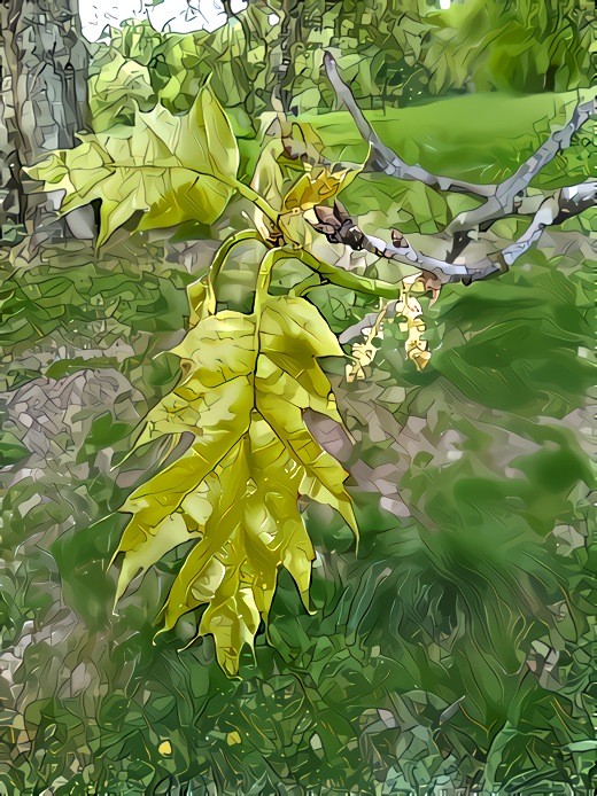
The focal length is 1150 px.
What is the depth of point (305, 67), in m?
0.440
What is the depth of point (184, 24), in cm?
43.7
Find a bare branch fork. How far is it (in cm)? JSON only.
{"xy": [470, 218], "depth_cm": 40.4}
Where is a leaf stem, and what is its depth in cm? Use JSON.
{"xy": [348, 276], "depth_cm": 37.7}
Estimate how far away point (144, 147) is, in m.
0.360
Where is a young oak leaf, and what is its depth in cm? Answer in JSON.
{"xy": [239, 468], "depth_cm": 36.7}
